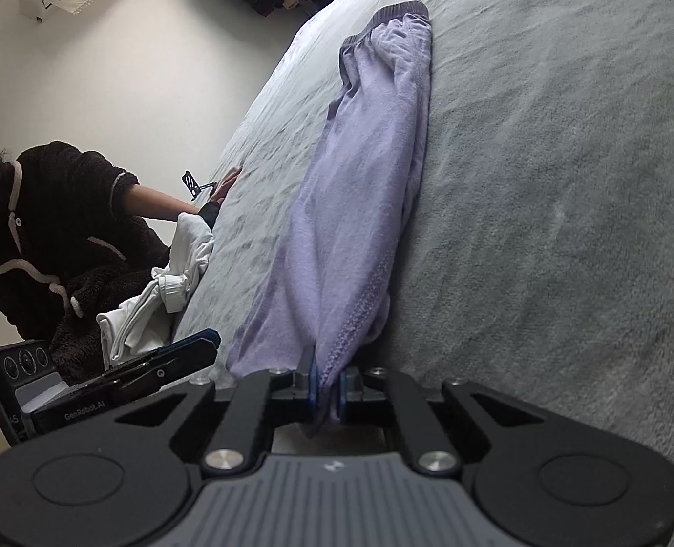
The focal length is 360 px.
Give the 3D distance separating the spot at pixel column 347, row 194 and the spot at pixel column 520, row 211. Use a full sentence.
The segment joining the spot at pixel column 347, row 194 and the spot at pixel column 520, row 211 has a length of 95 mm.
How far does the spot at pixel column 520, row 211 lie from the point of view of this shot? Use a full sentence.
The camera is separated from the spot at pixel column 520, row 211 by 113 mm.
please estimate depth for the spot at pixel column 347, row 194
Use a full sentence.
The camera is separated from the spot at pixel column 347, row 194 by 186 mm.
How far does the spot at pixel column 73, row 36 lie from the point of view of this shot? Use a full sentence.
The estimated depth of the spot at pixel column 73, row 36 from the camera is 1406 mm.
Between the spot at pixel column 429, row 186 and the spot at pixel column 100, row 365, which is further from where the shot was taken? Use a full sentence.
Of the two, the spot at pixel column 100, row 365 and the spot at pixel column 429, row 186, the farther is the spot at pixel column 100, row 365.
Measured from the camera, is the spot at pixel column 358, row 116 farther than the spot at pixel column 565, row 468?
Yes.
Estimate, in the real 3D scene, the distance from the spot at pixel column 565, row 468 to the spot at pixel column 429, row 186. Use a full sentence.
The 3D distance between the spot at pixel column 565, row 468 and the spot at pixel column 429, row 186 comes to 138 mm.
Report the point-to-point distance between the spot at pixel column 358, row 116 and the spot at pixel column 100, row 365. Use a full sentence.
Going straight from the spot at pixel column 358, row 116 to the spot at pixel column 100, row 365 covers 632 mm.
